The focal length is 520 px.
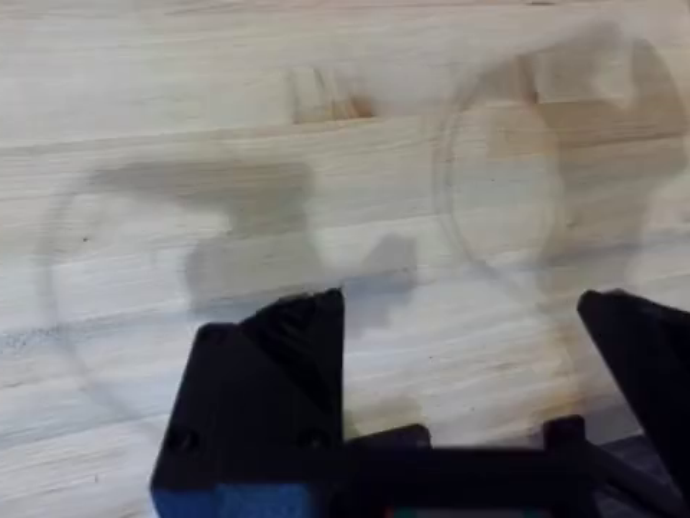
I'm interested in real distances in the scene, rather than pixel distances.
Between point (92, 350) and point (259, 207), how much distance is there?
6.97 inches

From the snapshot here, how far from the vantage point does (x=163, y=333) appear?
43.4 centimetres

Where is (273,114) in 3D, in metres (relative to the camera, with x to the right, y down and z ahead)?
(-0.060, -0.121, 0.441)

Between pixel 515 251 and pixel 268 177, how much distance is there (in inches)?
9.76

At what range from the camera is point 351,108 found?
458 mm

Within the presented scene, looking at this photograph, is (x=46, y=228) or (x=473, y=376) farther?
(x=473, y=376)

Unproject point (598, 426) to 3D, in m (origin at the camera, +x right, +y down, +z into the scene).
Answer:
(0.270, 0.178, 0.555)

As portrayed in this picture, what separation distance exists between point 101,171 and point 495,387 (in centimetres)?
40.7

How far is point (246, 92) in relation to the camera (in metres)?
0.434

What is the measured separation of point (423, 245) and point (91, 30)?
1.060 ft

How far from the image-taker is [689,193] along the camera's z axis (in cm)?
55.6

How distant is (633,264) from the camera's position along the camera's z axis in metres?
0.546

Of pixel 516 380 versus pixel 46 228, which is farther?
pixel 516 380

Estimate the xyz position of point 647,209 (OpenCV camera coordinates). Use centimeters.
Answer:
(31.4, -5.1, 54.5)

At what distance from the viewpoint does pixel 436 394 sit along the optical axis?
503mm

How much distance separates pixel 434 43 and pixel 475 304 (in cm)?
24.3

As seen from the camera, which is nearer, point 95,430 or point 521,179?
point 95,430

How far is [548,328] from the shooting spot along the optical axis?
528 mm

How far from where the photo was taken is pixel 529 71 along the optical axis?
19.58 inches

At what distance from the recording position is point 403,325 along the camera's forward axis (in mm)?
488

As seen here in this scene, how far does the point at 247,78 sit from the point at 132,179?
0.408 feet
